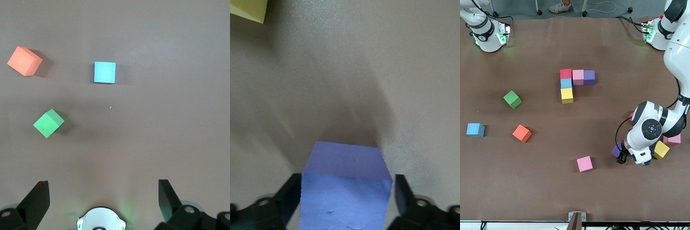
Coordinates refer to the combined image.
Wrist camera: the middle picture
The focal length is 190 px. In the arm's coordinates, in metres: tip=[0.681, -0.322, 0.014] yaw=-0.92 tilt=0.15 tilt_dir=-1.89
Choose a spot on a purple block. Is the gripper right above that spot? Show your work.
Purple block: at (347, 191)
Going straight down, the gripper lands at: (348, 187)
Error right in the image ~ -0.001 m
Error up in the image ~ 0.022 m (measured parallel to the ground, though from here the point appears below the landing spot)
Image right, in the arm's axes = (cos(yaw), sin(yaw)) = (cos(-0.92), sin(-0.92)) = (0.606, -0.796)
Image up, in the arm's axes = (-sin(yaw), cos(yaw)) = (0.796, 0.606)
Move = error right * image right + error up * image up = -0.001 * (0.606, -0.796) + 0.022 * (0.796, 0.606) = (0.017, 0.014) m
New position = tip + move = (0.681, -0.322) + (0.017, 0.014) = (0.698, -0.308) m
Length of the move = sqrt(0.017**2 + 0.014**2) = 0.022 m
Lined up (within 0.02 m)? 0.022 >= 0.02, so no
